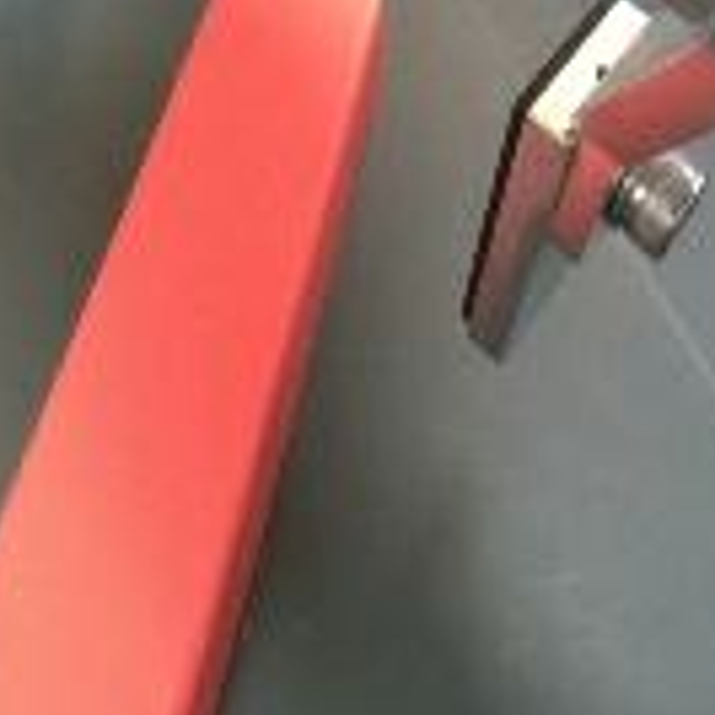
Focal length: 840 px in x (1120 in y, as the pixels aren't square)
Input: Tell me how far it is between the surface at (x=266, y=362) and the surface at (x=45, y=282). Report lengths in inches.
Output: 2.6 inches
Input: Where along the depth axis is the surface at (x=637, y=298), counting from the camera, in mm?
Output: 195 millimetres
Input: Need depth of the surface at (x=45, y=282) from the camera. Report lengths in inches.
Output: 7.4 inches
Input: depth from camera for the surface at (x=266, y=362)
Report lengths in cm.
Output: 15.4 centimetres
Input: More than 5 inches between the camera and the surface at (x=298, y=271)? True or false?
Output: true
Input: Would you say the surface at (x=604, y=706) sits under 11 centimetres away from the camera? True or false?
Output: false
